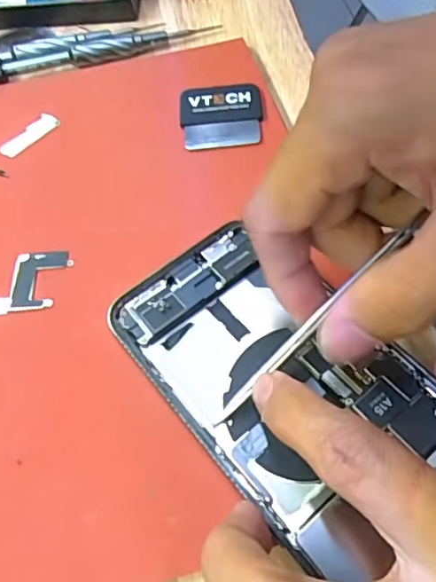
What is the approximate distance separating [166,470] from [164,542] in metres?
0.021

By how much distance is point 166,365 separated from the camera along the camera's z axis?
7.88 inches

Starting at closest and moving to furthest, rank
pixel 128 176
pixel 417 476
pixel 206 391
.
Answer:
pixel 417 476
pixel 206 391
pixel 128 176

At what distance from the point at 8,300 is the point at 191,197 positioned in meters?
0.085

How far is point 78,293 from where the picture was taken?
0.222 m

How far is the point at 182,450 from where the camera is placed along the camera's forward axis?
184 mm

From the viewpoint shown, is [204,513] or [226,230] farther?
[226,230]

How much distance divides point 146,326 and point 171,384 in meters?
0.024

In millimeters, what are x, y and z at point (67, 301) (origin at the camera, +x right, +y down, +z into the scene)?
(-58, 4, 221)

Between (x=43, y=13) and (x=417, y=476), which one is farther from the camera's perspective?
(x=43, y=13)

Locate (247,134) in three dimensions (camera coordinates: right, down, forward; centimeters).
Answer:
(1.4, -7.5, 25.7)

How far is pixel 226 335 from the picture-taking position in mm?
204

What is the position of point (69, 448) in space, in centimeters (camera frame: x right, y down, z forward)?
(-4.9, 5.2, 19.0)

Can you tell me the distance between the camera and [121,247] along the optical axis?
23.2 cm

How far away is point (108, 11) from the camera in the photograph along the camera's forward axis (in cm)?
32.1

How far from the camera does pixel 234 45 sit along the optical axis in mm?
299

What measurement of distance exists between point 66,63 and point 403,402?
0.807 feet

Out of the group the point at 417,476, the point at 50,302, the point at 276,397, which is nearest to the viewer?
the point at 417,476

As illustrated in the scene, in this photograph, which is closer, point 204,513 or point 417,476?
point 417,476

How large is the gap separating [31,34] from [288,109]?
16.5 centimetres

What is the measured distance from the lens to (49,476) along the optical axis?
0.608ft

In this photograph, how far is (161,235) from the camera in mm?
233

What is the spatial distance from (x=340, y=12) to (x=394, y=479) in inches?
70.31
